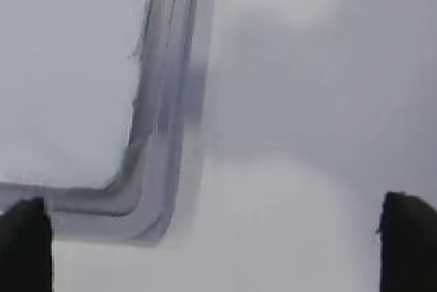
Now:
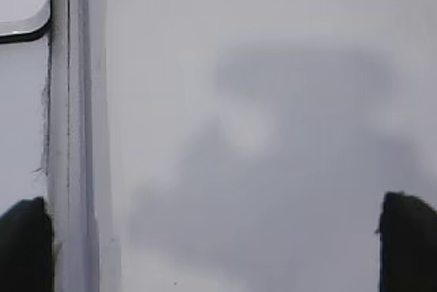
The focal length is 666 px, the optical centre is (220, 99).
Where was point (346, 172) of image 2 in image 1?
out of view
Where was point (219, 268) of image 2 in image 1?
[303, 203]
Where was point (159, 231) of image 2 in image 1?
[247, 148]
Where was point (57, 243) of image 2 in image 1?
[142, 142]
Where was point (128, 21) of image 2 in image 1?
out of view
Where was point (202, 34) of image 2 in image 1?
out of view
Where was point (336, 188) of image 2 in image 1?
out of view
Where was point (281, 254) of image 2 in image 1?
[370, 204]
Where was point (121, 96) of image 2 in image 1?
out of view
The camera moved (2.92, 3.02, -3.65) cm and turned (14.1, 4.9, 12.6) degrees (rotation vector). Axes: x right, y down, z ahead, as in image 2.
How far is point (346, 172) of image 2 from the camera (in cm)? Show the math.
In image 1: out of view, so can't triangulate
Estimated depth ~ 34.5 cm
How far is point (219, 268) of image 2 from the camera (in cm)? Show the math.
In image 1: (303, 203)
Lens distortion: small
Without the rotation = (303, 203) rotated by (-14.1, -4.9, -12.6) degrees = (290, 362)
Disparity in y = 362 - 268 = 94 px
Pixels from centre = 362 - 99 = 263 px
Depth = (focal length * move down - pixels from centre * move ahead) / disparity = (666 * 3.02 - 263 * (-3.65)) / 94 = (2011.32 - (-959.95)) / 94 = 2971.27 / 94 = 31.6 cm
